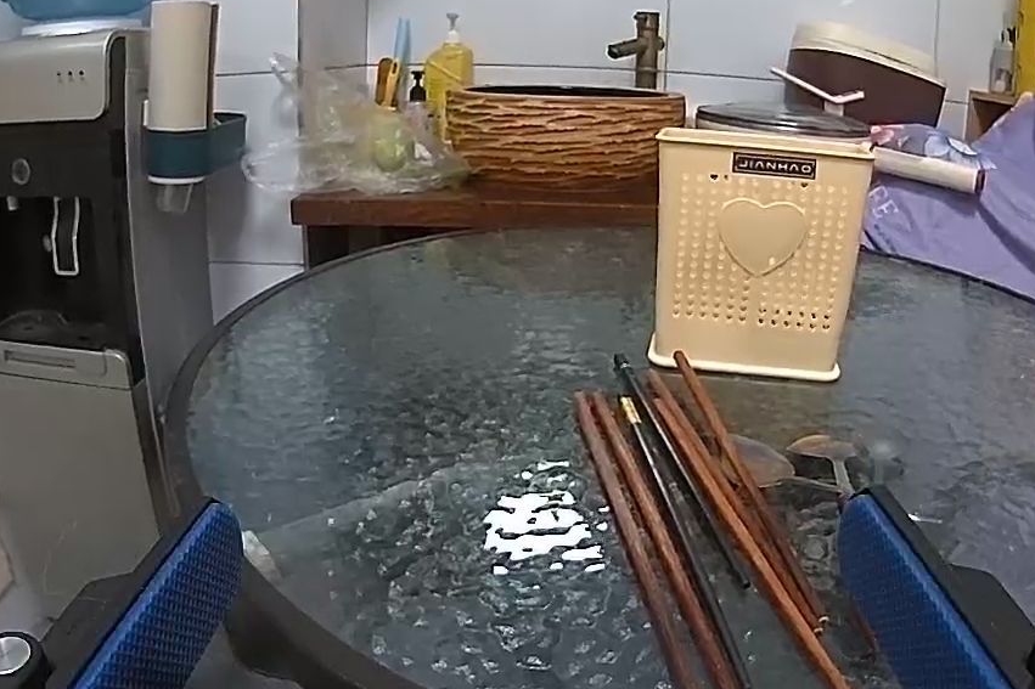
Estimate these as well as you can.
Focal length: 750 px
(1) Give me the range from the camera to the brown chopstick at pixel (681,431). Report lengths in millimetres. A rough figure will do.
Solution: 402
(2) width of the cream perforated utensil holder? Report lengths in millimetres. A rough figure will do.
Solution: 130
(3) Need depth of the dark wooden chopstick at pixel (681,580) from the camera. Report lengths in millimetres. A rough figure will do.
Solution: 284
